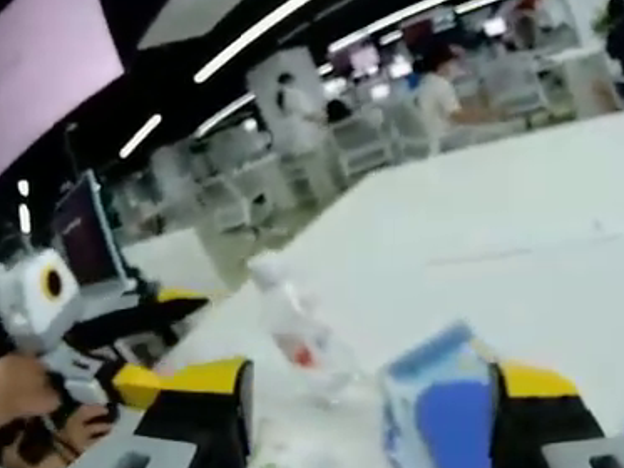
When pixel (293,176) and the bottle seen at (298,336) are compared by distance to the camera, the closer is the bottle seen at (298,336).
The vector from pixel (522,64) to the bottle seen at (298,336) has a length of 3.1 meters.
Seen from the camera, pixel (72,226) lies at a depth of 0.7 meters.
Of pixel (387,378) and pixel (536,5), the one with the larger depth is pixel (536,5).
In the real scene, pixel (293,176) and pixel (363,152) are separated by 1.1 meters, point to point.
